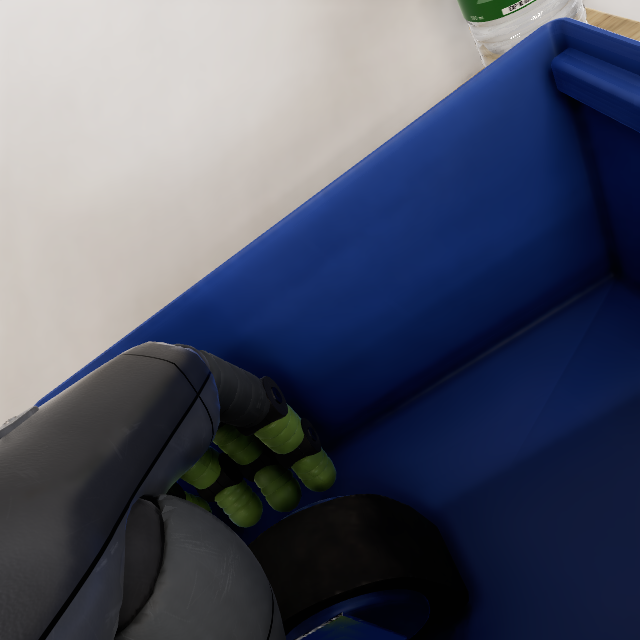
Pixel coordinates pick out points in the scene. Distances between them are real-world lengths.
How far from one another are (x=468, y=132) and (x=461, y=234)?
1.58 inches

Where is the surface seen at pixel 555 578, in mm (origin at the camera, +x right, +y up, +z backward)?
(83, -91, -183)

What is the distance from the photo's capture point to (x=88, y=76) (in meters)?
0.331

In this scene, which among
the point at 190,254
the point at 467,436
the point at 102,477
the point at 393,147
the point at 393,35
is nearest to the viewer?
the point at 102,477

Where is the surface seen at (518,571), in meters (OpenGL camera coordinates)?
(0.073, -0.092, -0.191)

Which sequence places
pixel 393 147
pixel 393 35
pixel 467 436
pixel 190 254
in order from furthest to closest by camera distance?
1. pixel 190 254
2. pixel 393 35
3. pixel 467 436
4. pixel 393 147

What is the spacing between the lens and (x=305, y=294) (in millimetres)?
202

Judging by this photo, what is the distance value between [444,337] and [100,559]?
184mm

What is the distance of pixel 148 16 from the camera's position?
319 millimetres

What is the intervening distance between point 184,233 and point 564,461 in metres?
0.320

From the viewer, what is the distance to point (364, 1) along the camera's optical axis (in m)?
0.347

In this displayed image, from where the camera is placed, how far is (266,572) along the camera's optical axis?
0.170m

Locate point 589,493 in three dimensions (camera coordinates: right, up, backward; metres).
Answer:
(0.099, -0.064, -0.192)

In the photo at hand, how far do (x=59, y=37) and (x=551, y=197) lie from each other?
298 millimetres

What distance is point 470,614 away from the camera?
7.53 inches

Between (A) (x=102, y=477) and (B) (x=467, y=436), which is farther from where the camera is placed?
(B) (x=467, y=436)

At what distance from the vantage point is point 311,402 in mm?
242

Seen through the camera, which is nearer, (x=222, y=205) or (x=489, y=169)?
(x=489, y=169)

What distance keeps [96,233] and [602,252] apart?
0.341 metres

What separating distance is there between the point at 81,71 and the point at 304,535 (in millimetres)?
312

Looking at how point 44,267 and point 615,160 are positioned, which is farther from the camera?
point 44,267

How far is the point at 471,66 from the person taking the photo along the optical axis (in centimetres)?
39.4

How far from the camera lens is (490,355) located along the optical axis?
9.72 inches
